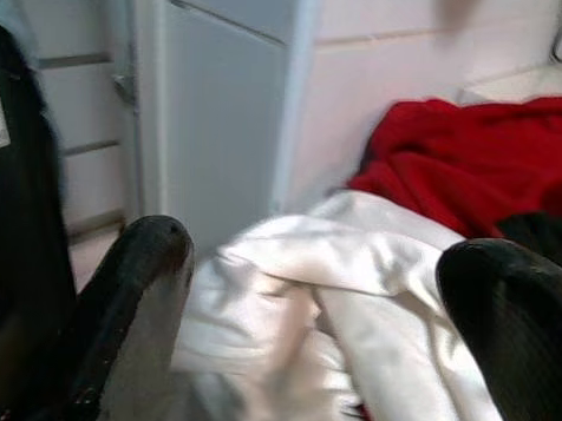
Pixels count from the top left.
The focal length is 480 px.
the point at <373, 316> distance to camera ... 184 millimeters
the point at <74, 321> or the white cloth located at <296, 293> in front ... the point at <74, 321>
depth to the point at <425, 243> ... 210 millimeters
